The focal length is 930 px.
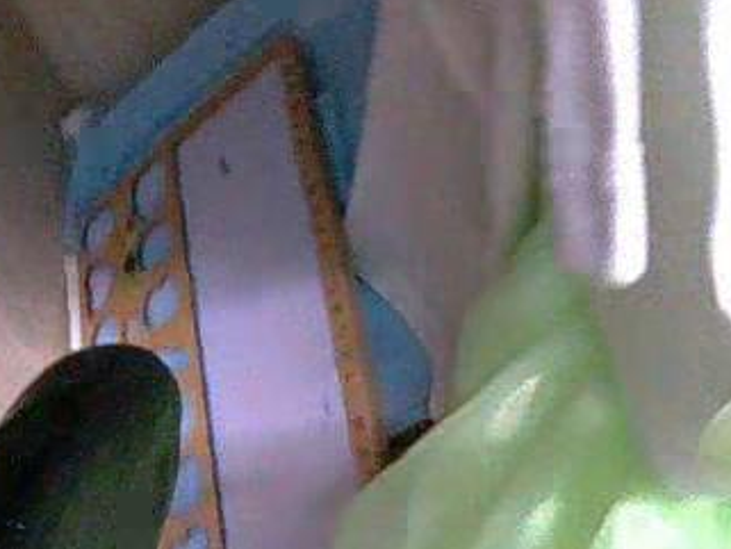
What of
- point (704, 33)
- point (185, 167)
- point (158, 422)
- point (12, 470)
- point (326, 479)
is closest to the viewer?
point (12, 470)

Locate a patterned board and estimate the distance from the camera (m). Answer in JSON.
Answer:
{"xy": [235, 484], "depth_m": 0.443}

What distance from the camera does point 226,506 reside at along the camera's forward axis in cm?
44.3

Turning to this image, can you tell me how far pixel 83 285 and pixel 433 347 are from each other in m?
0.256

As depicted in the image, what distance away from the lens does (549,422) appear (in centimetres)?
21.9

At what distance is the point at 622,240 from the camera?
0.428ft

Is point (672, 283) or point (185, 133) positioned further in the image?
point (185, 133)

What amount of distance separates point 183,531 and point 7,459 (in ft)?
1.318

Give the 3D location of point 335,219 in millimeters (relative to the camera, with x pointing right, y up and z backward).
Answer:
(-14, 26, -452)

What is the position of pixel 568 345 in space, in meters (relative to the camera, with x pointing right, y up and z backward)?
(0.048, -0.017, -0.217)

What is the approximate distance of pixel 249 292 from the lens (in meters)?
0.476

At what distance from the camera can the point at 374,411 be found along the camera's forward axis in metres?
0.407

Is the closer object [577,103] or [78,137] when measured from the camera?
[577,103]

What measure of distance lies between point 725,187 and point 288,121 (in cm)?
38.9

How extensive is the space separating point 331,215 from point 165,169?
0.451 feet

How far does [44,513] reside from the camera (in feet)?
0.223

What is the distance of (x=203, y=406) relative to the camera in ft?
1.544

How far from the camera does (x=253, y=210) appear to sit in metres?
0.491
